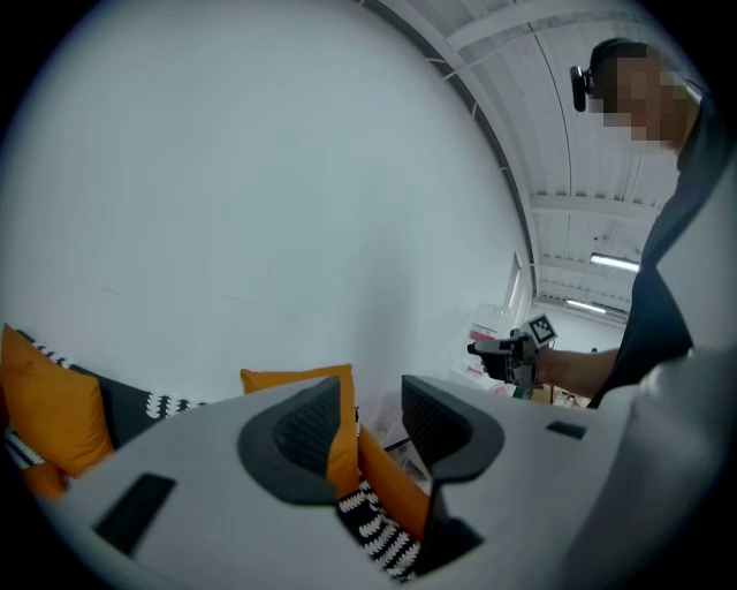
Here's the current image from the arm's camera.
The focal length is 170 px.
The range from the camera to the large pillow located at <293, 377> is 48.8 cm.
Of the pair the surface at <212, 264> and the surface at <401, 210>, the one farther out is the surface at <401, 210>.
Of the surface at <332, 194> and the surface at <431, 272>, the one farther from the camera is the surface at <431, 272>.
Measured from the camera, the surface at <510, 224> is 159.8 cm away.
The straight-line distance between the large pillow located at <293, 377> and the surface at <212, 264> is 39.8 cm.
